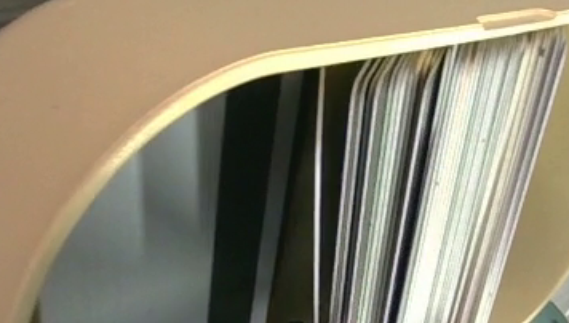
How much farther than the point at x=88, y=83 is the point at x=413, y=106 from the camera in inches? 2.2
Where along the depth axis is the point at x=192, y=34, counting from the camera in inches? 3.8
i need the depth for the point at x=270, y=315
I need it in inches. 6.5
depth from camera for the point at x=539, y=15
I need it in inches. 5.4
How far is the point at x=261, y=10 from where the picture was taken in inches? 4.2
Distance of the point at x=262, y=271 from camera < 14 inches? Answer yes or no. Yes.
